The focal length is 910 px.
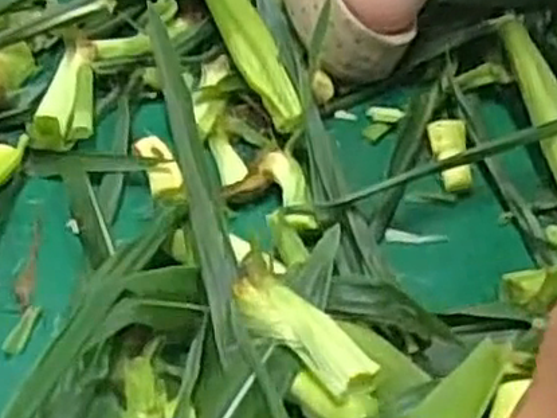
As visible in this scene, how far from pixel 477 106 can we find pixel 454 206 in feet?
0.280

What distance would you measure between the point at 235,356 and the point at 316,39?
0.715 ft

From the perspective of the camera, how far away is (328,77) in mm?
612

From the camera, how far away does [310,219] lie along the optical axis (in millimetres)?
539

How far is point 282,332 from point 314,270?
45mm

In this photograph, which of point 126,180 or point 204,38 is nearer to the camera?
point 126,180

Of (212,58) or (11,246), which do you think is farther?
(212,58)

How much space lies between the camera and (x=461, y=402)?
42.8 centimetres

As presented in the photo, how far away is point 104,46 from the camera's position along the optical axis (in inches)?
24.64

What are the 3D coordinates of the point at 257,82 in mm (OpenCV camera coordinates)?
(-14, -83, 592)

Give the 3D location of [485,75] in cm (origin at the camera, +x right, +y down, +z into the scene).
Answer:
(14.0, -9.1, 62.5)

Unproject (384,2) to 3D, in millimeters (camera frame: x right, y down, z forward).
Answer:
(70, -137, 601)

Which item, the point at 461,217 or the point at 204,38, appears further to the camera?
the point at 204,38

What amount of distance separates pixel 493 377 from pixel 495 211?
0.174 metres

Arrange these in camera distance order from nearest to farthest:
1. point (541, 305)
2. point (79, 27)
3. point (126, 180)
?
point (541, 305)
point (126, 180)
point (79, 27)

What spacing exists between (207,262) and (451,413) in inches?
6.02

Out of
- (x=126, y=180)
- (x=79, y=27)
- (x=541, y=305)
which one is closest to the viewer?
(x=541, y=305)

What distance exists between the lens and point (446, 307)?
0.533 m

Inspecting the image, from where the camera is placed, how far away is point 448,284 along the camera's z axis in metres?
0.543

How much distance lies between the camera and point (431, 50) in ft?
2.041

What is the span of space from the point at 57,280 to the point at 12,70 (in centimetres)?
16.5

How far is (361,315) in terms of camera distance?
1.595 feet

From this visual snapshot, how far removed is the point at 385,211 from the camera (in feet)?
1.842
